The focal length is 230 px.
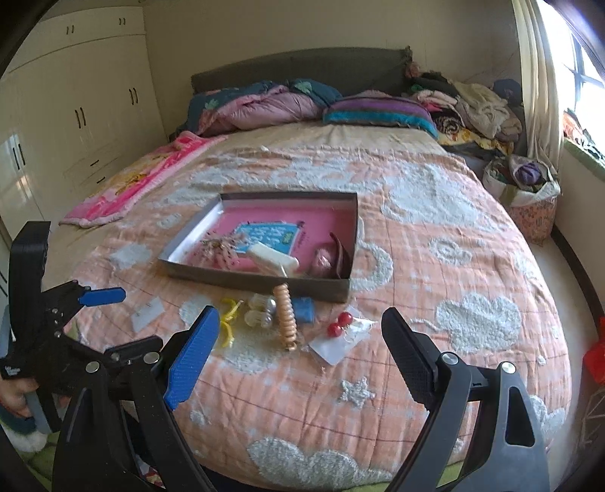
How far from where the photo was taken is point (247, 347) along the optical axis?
0.835 feet

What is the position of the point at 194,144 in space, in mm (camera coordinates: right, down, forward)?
(-555, -543, 1028)

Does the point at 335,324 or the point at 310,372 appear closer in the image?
the point at 310,372

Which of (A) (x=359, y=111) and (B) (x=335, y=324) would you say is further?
(A) (x=359, y=111)

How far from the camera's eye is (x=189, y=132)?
1240 mm

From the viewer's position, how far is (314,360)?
0.766ft

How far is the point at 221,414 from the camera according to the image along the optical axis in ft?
0.629

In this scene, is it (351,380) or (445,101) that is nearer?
(351,380)

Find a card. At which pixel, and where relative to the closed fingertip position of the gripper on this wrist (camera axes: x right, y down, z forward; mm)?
(338, 326), offset (41, 49, 114)

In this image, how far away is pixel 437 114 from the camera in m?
1.172

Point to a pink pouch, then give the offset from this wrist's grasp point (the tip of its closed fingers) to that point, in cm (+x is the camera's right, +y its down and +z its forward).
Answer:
(325, 261), offset (3.1, -2.0, 16.8)

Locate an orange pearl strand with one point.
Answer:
[286, 316]

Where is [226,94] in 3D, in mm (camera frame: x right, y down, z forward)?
(-482, -1000, 1210)

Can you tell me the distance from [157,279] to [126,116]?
8.890ft

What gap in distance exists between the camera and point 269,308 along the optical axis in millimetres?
270

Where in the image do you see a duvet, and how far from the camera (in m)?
[265, 104], 1.224 m

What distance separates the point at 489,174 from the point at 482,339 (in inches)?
55.01

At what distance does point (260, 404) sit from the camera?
19.9 centimetres

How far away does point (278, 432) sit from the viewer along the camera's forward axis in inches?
7.00

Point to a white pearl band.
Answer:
[272,261]

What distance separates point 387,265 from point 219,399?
0.922ft

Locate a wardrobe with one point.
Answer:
(76, 106)

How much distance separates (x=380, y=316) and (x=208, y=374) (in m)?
0.216
